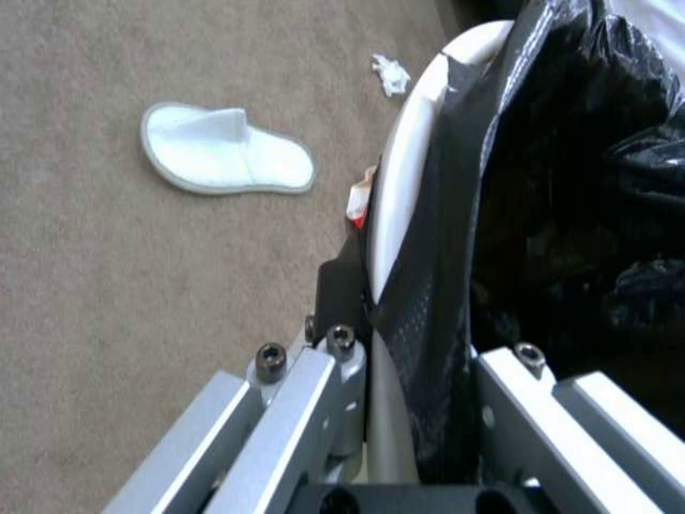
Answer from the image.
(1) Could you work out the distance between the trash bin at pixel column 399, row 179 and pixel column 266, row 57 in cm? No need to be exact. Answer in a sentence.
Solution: The 3D distance between the trash bin at pixel column 399, row 179 and pixel column 266, row 57 comes to 63 centimetres.
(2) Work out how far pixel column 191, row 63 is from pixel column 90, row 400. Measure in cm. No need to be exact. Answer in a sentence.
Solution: Measured point to point, pixel column 191, row 63 and pixel column 90, row 400 are 40 centimetres apart.
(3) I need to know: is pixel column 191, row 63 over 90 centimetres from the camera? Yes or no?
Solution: No
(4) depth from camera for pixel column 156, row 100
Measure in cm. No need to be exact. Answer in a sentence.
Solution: The camera sees pixel column 156, row 100 at a depth of 50 centimetres.
